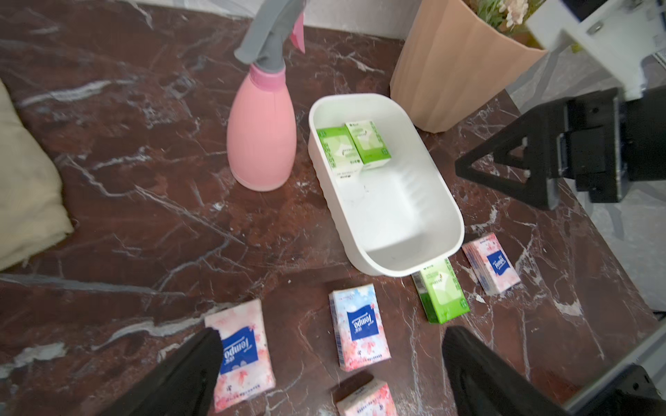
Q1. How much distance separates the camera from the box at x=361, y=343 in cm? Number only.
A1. 24.8

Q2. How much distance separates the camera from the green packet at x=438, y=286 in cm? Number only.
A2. 30.2

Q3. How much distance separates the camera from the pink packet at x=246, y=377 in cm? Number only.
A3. 20.8

